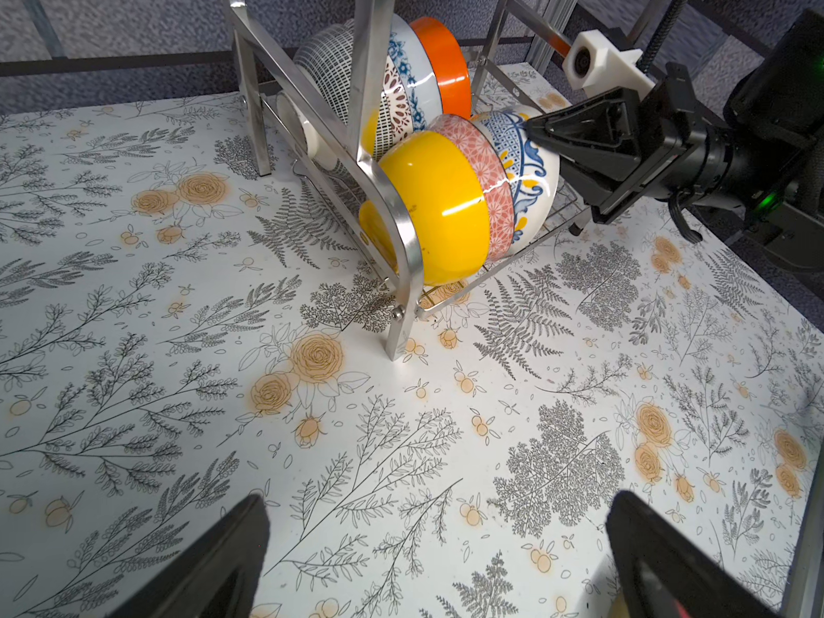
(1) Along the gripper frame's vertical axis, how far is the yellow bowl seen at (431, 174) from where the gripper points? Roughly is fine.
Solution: up by 0.06 m
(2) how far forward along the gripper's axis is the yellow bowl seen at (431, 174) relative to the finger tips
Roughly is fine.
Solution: around 0.18 m
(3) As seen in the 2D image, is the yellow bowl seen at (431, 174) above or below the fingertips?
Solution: above
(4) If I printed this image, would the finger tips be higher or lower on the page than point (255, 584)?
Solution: higher
